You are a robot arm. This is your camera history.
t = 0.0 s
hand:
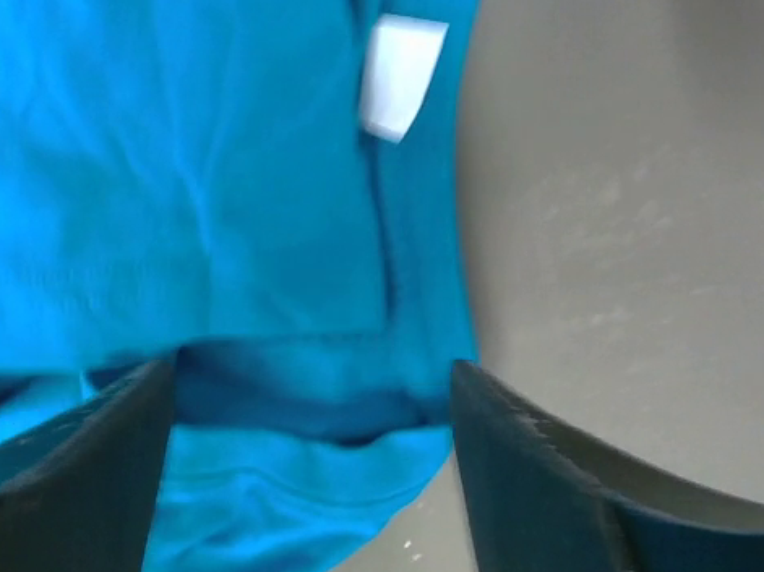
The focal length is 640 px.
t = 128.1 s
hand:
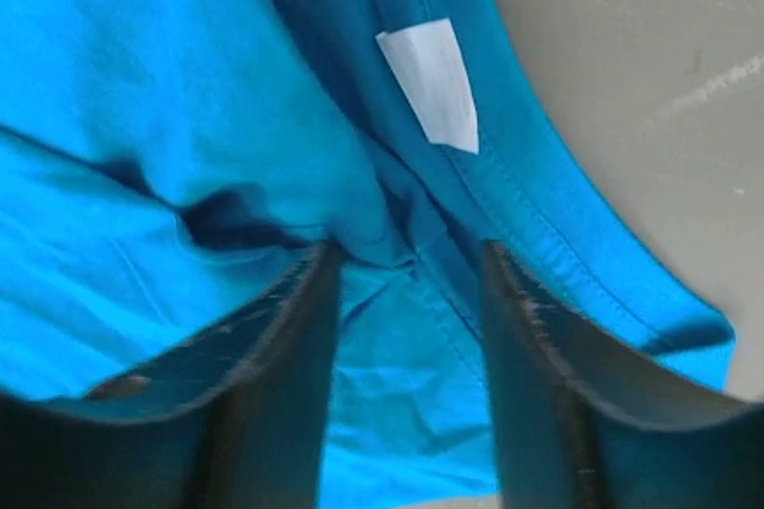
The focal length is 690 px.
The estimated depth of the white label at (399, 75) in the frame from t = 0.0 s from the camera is 6.2 inches.
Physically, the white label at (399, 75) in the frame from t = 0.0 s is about 1.2 inches in length.
